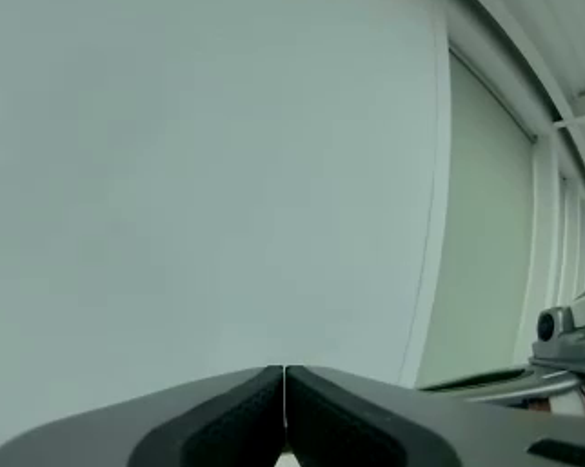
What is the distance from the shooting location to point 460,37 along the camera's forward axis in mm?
1327

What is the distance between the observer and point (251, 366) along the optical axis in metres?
0.637

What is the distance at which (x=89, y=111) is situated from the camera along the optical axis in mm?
494

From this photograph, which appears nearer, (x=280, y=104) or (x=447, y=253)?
(x=280, y=104)

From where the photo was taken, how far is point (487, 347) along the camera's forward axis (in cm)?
155.2

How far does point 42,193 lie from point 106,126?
0.200 m

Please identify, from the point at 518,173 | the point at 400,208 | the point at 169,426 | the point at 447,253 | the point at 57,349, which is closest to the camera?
the point at 169,426

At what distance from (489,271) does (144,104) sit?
6.312 feet

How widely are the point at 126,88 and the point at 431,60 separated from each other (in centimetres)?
117.3

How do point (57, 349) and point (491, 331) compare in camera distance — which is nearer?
point (57, 349)

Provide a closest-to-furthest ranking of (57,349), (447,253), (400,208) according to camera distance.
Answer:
(57,349) < (400,208) < (447,253)

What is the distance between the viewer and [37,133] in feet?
1.451

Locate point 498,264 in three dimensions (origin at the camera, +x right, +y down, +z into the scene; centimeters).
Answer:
(136.8, 20.2, 157.9)

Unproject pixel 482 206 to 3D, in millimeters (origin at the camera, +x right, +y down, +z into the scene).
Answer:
(1142, -165, 1469)

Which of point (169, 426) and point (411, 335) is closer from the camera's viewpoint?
point (169, 426)

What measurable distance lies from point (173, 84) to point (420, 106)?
870 mm

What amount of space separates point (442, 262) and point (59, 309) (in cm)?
146.1

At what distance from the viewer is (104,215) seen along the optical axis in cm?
50.8

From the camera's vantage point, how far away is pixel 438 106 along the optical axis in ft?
3.295

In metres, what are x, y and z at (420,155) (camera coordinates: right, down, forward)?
(0.465, -0.284, 0.929)

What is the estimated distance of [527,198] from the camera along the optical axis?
1.877m

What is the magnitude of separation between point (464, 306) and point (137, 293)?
1.565 meters

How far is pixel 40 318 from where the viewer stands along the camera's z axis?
1.431 feet
